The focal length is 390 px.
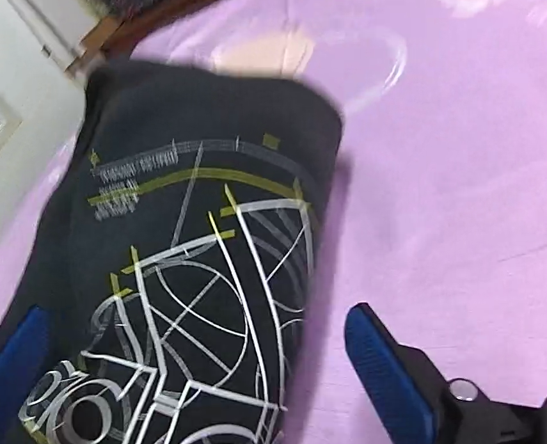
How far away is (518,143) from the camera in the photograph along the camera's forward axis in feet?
0.650

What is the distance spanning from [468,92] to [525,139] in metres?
0.063

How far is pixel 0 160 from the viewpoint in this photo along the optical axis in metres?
1.047

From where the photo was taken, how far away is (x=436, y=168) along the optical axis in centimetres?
21.9

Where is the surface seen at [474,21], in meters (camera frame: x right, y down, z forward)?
(0.193, -0.174, 0.291)

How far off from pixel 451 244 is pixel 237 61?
36.3cm

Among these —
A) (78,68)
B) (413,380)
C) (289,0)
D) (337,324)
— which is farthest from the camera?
(78,68)

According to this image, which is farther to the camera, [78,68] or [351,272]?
[78,68]

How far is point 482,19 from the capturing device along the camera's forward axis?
287 millimetres

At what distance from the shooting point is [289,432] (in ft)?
0.527

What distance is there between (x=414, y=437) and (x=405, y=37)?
1.115 ft

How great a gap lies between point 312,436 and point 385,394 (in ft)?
0.264

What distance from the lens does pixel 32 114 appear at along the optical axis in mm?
1147

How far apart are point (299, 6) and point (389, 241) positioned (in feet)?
1.377

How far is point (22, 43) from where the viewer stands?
109.1 cm

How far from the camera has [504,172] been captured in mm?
193

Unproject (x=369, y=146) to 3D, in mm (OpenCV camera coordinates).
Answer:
(66, -50, 257)

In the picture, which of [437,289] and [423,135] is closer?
[437,289]

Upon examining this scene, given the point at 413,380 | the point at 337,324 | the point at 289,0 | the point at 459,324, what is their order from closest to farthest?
the point at 413,380 < the point at 459,324 < the point at 337,324 < the point at 289,0

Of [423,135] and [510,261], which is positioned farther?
[423,135]

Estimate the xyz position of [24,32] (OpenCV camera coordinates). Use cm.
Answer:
(-87.7, -69.6, 109.5)

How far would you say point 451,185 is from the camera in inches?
8.11

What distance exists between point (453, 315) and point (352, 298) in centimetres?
5.2
